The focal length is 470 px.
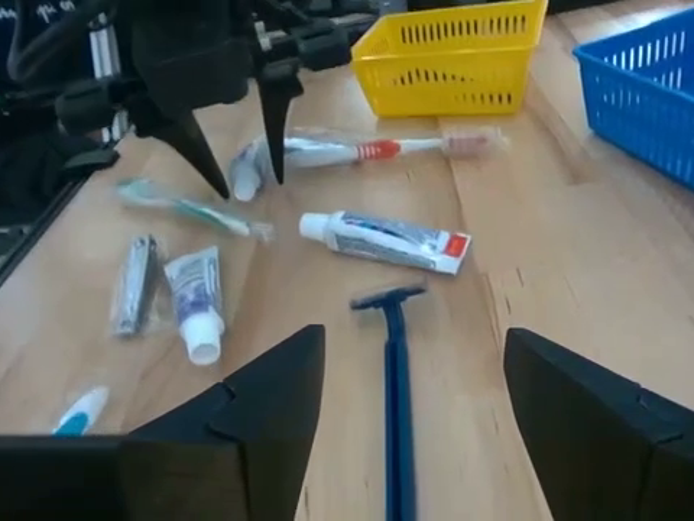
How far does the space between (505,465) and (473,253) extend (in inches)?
4.78

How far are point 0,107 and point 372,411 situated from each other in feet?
2.252

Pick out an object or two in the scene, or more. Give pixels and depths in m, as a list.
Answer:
- razor (392, 377): 0.211 m

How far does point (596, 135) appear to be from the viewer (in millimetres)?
323

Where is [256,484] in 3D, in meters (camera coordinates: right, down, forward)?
(-0.012, 0.031, 0.065)

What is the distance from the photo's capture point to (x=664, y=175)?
275 mm

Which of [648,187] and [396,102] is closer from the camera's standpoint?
[648,187]

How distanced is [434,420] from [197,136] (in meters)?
0.236

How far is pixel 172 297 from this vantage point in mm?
277

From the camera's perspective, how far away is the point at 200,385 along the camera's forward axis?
24.0 centimetres

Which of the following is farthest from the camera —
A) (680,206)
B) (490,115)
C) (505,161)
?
(490,115)

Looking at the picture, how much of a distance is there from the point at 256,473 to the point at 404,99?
37.3cm

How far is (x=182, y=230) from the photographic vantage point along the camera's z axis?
1.157ft

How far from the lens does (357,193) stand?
338mm

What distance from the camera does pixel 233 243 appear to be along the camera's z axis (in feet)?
1.067

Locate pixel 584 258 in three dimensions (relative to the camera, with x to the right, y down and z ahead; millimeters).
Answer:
(127, -1, 241)

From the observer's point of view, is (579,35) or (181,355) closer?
(181,355)

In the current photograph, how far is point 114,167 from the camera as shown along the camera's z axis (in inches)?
18.52
